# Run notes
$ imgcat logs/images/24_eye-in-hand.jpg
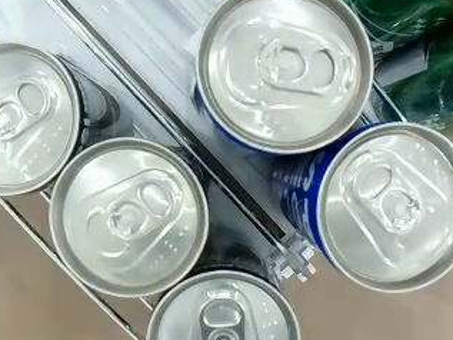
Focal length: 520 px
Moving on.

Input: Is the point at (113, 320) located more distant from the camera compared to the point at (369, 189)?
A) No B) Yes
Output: B
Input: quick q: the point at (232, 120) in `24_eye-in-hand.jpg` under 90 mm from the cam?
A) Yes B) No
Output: B
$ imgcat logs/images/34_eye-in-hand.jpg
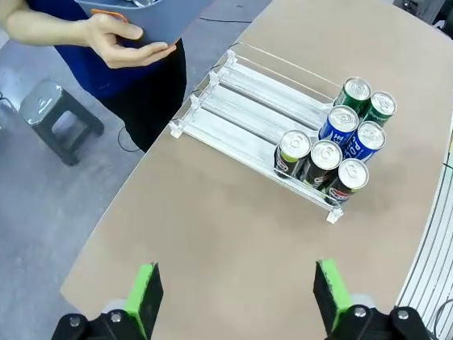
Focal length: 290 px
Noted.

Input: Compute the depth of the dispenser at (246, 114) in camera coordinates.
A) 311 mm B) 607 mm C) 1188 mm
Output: B
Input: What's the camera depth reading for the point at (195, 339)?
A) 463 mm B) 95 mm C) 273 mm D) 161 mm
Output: A
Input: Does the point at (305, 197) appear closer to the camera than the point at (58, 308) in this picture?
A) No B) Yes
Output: B
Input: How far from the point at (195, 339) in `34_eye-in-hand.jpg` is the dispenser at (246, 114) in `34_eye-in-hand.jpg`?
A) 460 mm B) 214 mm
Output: A
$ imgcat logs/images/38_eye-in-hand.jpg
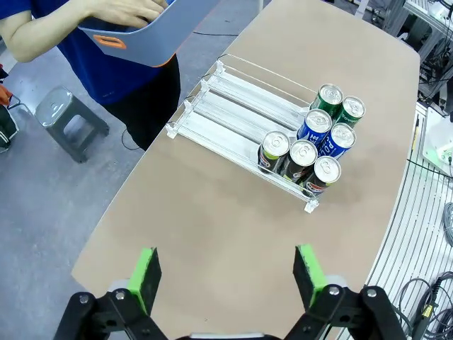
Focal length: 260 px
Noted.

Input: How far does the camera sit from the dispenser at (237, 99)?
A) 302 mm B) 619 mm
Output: B
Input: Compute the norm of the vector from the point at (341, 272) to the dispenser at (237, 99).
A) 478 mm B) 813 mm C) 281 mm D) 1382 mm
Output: A
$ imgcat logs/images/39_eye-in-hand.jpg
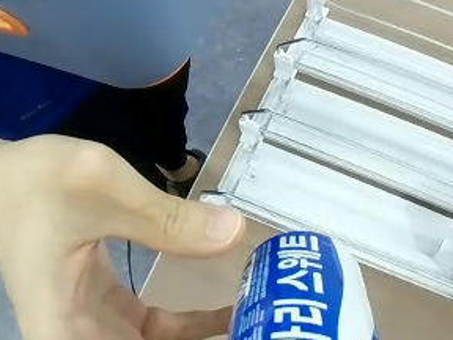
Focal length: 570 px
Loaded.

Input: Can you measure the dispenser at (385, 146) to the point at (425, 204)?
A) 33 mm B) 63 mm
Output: B
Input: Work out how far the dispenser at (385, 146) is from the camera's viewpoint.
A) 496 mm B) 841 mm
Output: A
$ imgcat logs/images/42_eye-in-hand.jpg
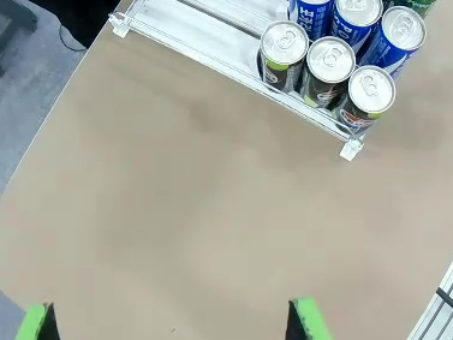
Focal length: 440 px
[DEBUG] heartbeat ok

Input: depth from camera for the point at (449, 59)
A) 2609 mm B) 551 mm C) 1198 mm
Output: B
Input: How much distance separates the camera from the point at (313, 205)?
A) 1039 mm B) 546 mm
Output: B
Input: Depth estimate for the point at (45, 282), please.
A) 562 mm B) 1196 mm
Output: A
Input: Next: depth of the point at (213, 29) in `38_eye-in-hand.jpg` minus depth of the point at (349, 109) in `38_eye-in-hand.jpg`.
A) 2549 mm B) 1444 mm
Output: B
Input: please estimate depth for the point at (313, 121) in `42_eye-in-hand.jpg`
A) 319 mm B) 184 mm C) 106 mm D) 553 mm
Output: D
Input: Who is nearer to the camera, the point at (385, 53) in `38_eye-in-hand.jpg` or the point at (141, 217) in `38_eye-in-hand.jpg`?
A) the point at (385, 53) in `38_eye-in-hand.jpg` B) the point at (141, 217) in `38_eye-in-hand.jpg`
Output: B
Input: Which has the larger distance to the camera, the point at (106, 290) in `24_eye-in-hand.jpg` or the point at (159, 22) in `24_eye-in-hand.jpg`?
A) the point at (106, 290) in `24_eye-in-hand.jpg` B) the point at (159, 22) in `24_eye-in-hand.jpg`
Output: B
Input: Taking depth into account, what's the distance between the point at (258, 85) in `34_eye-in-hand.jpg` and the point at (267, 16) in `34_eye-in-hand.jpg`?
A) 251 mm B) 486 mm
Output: A
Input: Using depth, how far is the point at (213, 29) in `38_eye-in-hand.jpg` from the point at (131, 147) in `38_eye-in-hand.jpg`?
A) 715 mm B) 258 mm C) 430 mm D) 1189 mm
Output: D
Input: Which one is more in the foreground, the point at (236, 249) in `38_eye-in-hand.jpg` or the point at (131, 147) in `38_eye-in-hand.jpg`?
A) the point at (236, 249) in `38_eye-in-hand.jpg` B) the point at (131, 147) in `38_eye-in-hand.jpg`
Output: A
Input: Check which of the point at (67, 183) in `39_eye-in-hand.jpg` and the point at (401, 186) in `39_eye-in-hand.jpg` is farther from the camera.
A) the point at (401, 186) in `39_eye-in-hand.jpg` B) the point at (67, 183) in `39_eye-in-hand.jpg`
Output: A
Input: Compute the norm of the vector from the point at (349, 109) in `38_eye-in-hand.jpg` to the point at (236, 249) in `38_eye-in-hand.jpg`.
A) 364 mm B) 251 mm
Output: A
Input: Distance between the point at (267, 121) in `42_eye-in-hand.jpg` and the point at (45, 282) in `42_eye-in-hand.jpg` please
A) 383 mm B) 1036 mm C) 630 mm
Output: A
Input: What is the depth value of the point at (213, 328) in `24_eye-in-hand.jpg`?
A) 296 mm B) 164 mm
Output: B
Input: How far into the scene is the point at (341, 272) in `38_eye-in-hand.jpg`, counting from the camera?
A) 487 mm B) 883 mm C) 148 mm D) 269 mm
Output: A
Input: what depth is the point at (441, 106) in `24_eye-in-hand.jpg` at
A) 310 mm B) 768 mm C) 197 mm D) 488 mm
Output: C
